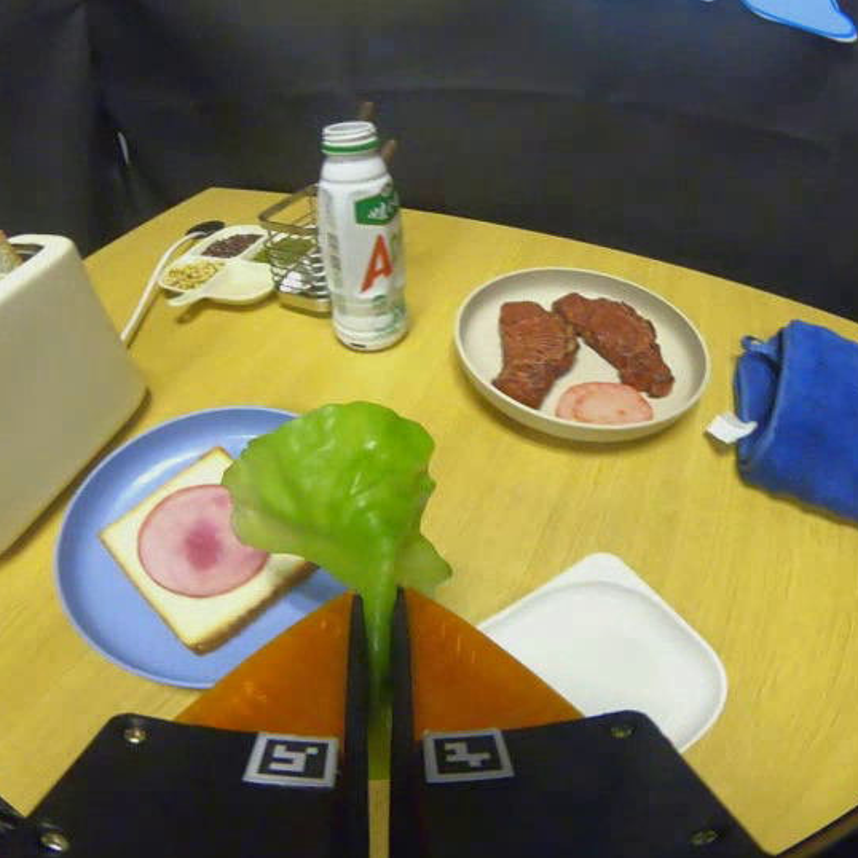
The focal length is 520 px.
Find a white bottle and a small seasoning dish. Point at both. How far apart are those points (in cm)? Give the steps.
White bottle: at (362, 240), depth ≈ 34.8 cm
Small seasoning dish: at (217, 270), depth ≈ 52.4 cm
Difference across the image ≈ 16.6 cm
Depth difference = 52.4 − 34.8 = 17.6 cm
Total distance = √(difference across the image² + depth difference²) = √(16.6² + 17.6²) = 24.2 cm
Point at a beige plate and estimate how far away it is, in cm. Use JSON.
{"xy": [584, 354], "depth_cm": 38.8}
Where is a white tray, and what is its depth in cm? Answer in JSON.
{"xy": [616, 641], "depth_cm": 20.4}
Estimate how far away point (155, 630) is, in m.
0.23
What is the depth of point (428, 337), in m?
0.44
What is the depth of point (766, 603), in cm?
20.5
